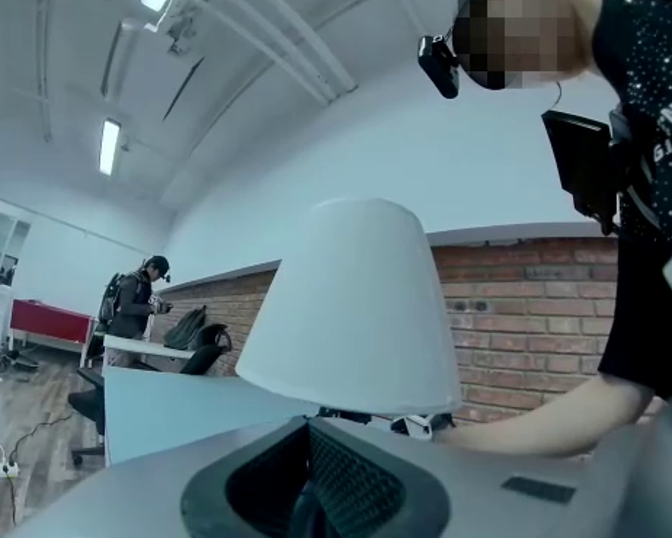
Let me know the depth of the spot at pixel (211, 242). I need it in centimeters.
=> 194.3 cm.
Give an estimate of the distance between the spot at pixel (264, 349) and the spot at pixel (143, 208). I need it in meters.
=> 4.997 m.
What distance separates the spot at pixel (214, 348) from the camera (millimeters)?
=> 951 mm.
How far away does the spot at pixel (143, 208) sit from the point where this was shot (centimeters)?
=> 332.6 cm.
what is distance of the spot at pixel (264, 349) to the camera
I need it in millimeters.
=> 144 mm.
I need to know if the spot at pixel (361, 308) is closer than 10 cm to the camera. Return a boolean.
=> False
